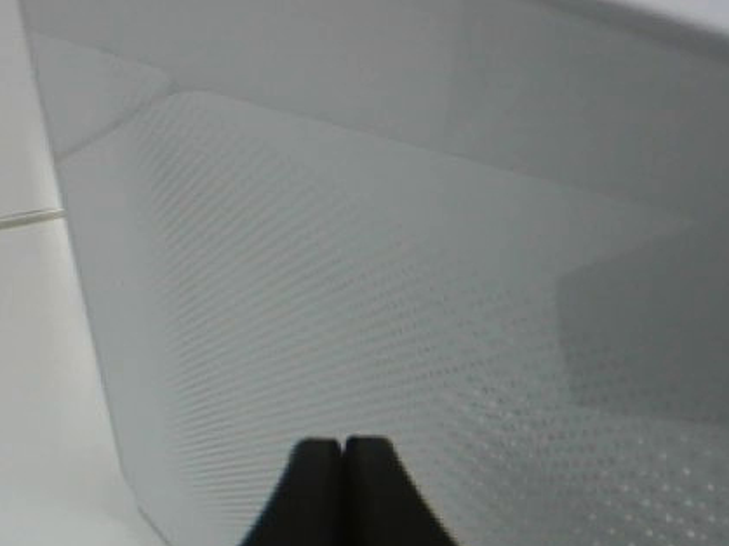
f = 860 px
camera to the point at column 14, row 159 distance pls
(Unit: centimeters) Around 56.4 cm
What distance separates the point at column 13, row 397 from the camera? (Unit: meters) Around 0.386 m
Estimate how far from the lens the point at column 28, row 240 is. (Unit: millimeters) Around 485 mm
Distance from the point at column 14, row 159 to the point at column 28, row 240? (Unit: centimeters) Around 10.5 cm
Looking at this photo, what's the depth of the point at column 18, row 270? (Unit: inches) Around 18.3 in
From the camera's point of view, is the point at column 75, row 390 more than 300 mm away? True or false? True
